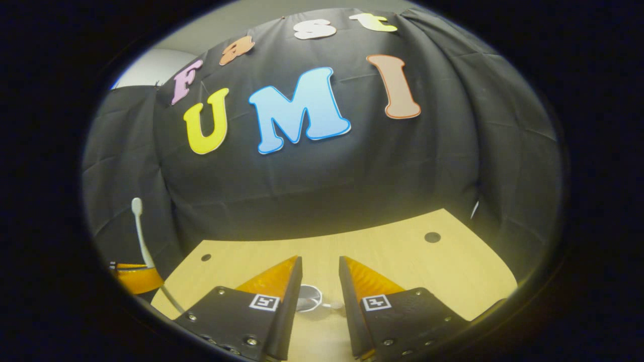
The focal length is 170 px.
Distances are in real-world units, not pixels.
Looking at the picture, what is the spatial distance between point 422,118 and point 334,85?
1.145 ft

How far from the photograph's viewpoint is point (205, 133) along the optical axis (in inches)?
21.20

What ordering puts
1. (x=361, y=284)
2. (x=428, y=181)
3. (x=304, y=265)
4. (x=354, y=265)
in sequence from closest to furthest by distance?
(x=361, y=284)
(x=354, y=265)
(x=304, y=265)
(x=428, y=181)

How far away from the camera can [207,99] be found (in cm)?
50.0

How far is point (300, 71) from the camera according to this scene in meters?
0.454

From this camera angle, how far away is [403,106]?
1.490ft

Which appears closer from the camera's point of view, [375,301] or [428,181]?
[375,301]

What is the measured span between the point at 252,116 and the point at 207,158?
0.957 ft

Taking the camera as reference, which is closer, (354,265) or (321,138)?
(354,265)

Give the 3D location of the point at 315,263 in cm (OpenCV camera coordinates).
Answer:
(-2.3, 26.2, 42.7)

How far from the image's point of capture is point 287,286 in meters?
0.087

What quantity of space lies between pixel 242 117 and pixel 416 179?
71.8 centimetres

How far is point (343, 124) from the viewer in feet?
1.610

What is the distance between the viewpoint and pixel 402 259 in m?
0.365

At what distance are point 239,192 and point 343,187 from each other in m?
0.405

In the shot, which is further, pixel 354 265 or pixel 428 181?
pixel 428 181

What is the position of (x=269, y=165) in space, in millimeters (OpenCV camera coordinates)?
(-188, -80, 548)

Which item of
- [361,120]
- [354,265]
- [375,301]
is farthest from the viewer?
[361,120]

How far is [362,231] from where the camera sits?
1.801ft

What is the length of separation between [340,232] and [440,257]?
38.7 cm

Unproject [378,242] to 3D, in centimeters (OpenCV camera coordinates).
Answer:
(17.9, 20.6, 46.8)

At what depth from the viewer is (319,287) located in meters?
0.335

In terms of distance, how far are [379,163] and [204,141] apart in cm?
72.6
